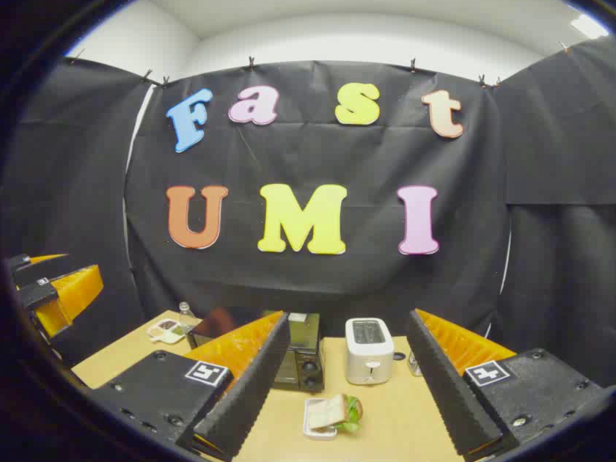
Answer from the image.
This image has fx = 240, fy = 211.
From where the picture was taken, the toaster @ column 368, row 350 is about 51.2 centimetres away.
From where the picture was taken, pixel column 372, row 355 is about 50.2 centimetres away.
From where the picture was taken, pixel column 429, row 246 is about 82.1 centimetres away.
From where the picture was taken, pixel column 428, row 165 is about 82.5 centimetres away.
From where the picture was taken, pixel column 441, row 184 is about 80.3 centimetres away.
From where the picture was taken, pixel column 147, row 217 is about 91.9 centimetres away.
